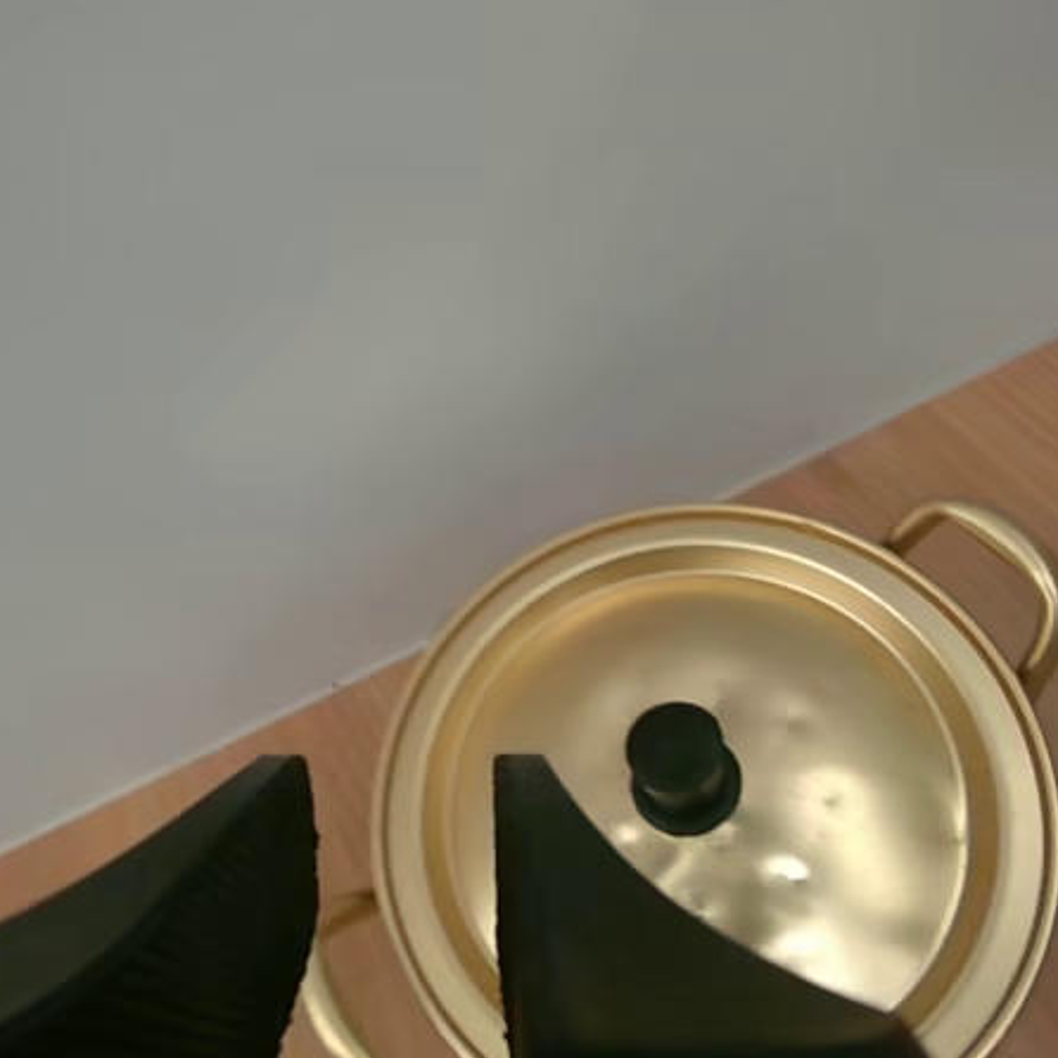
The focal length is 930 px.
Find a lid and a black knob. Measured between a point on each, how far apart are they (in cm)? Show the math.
Lid: at (760, 700), depth ≈ 24.1 cm
Black knob: at (686, 776), depth ≈ 21.1 cm
Gap in the image plane ≈ 2.8 cm
Depth gap = 24.1 − 21.1 = 3.0 cm
Distance = √(gap in the image plane² + depth gap²) = √(2.8² + 3.0²) = 4.1 cm
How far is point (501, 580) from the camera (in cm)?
27.6
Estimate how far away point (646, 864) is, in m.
0.225
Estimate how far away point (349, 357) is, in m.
0.249
